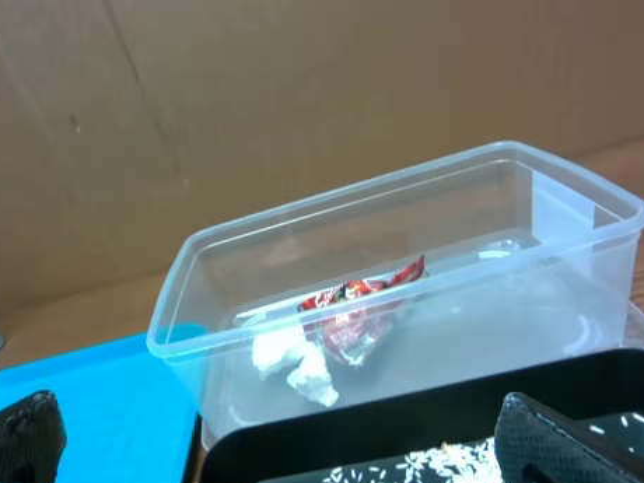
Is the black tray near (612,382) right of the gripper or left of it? right
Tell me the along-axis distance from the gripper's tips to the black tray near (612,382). 0.133 metres
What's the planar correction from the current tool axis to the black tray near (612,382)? right 0.191 metres, then down 0.105 metres
